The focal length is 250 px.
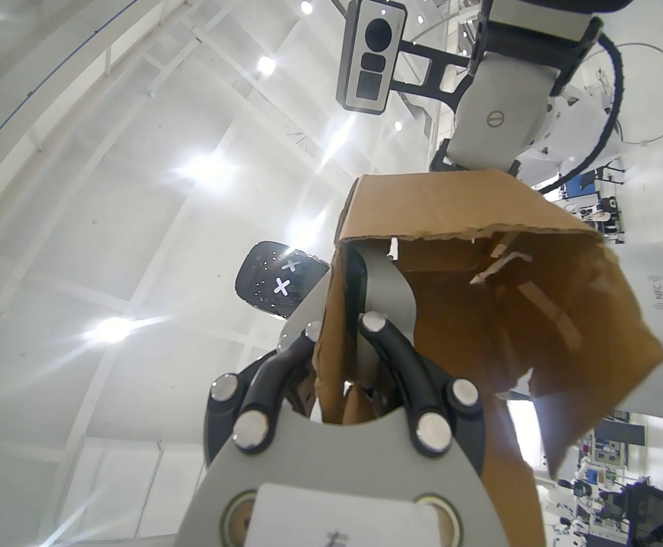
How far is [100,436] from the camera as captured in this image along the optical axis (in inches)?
122.63

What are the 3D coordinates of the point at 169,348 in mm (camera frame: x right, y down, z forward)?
(-2536, 1246, 3526)

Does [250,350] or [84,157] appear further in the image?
[250,350]

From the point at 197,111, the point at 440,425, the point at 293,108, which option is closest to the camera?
the point at 440,425

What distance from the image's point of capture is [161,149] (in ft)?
10.666

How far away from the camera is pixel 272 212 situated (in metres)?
3.988

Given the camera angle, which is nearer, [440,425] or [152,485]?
[440,425]

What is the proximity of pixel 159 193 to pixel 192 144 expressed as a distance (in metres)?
0.847

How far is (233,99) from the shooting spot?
3.616 m

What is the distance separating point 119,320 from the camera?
320.2 centimetres

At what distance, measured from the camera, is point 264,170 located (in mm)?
3901

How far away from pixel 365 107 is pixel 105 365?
466.3cm

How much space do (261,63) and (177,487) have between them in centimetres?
672.0

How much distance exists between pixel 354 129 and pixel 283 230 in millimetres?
2437

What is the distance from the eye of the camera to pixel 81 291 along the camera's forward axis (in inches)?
116.03

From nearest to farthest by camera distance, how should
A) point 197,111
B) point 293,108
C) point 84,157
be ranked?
point 84,157
point 197,111
point 293,108

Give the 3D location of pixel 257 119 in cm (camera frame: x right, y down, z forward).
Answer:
(-130.1, -226.9, 379.7)

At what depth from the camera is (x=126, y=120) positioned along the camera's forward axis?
3.021m

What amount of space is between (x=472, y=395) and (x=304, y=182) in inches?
175.51

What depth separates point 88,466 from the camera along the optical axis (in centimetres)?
292.9

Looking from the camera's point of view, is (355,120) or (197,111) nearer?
(197,111)

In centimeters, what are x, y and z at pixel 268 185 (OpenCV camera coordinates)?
(-115.4, -125.8, 393.9)

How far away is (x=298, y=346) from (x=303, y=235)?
4288mm
